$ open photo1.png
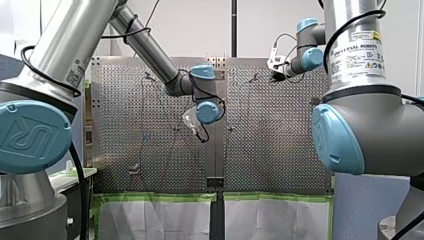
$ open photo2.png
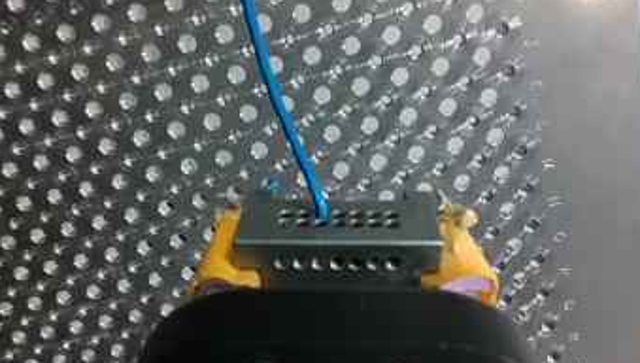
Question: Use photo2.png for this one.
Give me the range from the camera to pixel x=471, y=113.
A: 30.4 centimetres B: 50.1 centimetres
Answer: A

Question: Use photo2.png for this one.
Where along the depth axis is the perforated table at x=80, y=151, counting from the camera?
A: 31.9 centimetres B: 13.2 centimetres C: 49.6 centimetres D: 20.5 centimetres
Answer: A

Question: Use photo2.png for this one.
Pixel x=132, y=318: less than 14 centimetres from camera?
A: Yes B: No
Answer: B

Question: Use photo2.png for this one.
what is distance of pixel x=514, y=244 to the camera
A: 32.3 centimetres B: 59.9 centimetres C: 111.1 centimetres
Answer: A

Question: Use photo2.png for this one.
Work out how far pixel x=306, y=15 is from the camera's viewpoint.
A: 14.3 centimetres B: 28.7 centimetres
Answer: B

